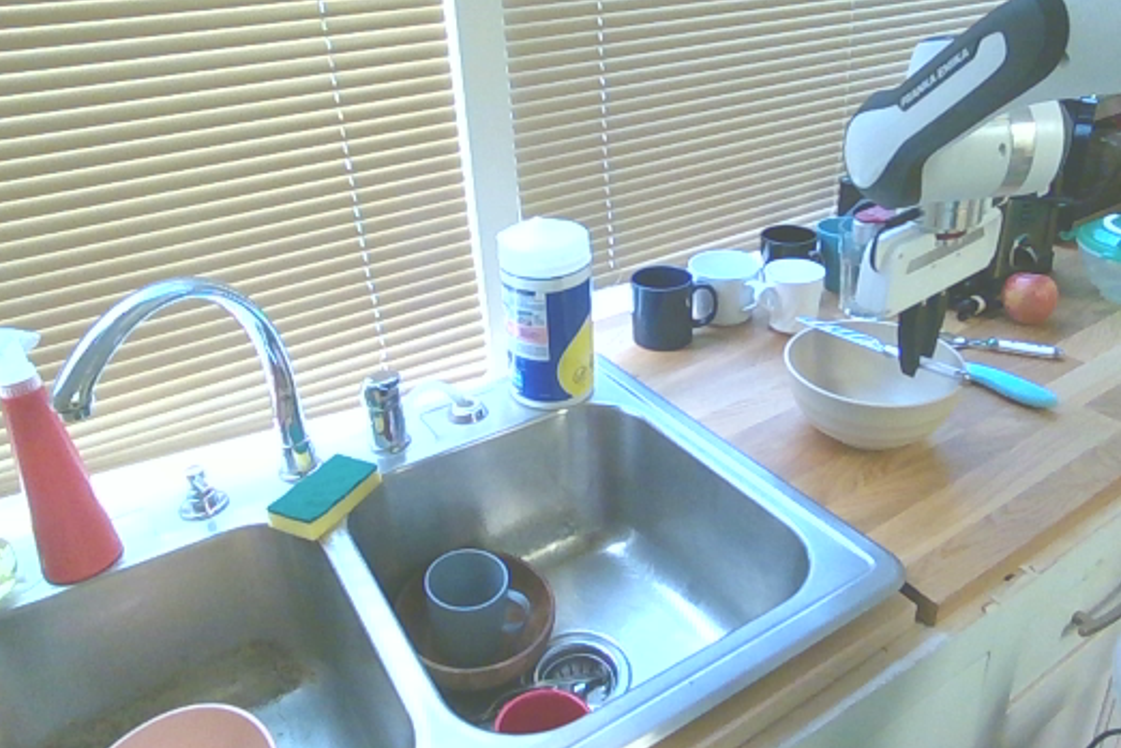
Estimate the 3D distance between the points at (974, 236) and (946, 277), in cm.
5.7
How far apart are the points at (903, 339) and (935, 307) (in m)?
0.05
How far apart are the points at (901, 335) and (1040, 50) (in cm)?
42.1
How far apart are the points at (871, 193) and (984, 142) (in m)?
0.09
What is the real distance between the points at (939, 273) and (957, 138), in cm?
26.5
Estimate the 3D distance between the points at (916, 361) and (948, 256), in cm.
11.6
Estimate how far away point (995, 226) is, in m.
0.89
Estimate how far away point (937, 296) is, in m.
0.88
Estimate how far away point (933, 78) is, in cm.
61.4
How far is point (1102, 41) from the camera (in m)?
0.51
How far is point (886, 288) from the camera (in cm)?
80.2
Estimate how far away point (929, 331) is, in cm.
90.0
